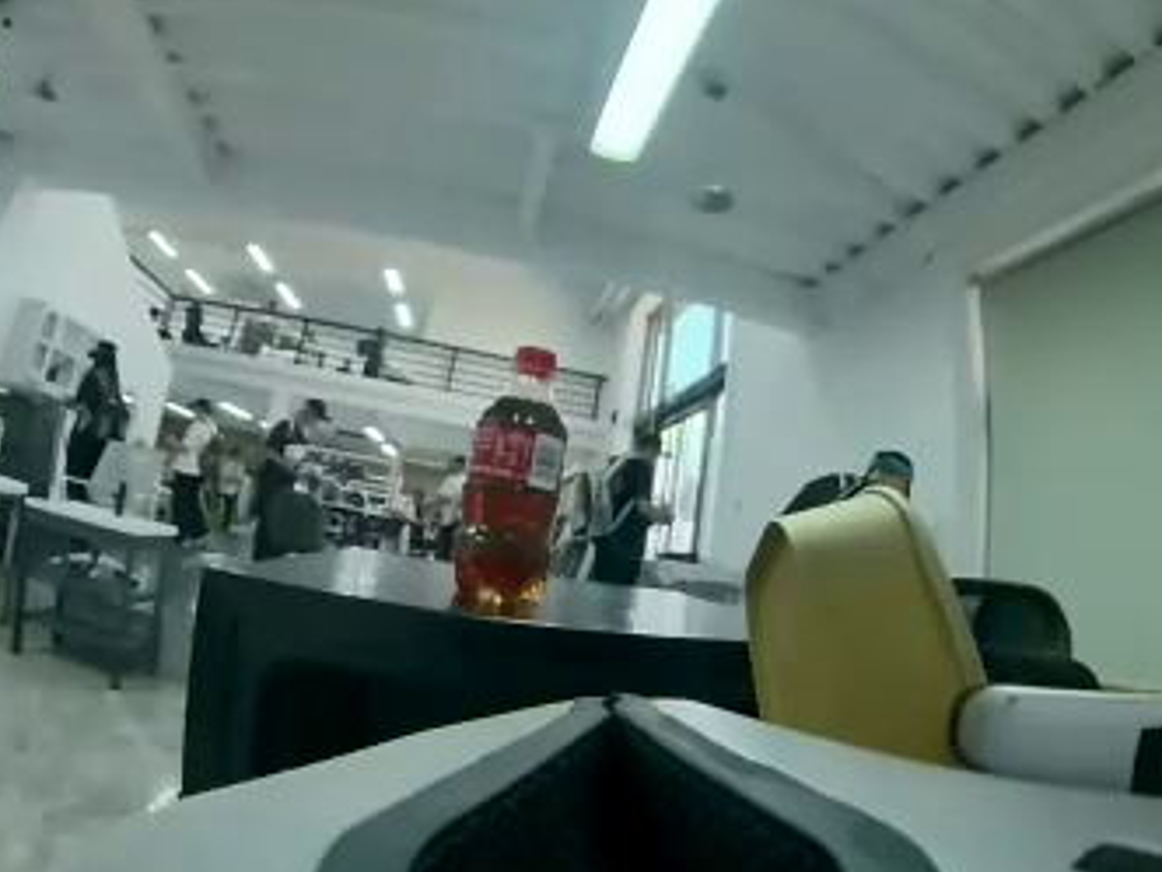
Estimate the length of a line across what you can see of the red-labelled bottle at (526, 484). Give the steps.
Physical size ≈ 5.4 cm
Edge pixels: (467, 474), (560, 490)
Apparent size = √((560 - 467)² + (490 - 474)²) = 94 px
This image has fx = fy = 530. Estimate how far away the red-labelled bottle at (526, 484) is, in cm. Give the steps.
Depth = focal length × physical size / apparent size = 530 × 5.4 / 94 = 30.4 cm
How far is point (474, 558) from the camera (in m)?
0.284
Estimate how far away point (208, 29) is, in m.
1.645
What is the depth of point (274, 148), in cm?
247.2
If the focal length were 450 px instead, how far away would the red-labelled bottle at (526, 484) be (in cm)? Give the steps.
Depth = focal length × physical size / apparent size = 450 × 5.4 / 94 = 25.9 cm
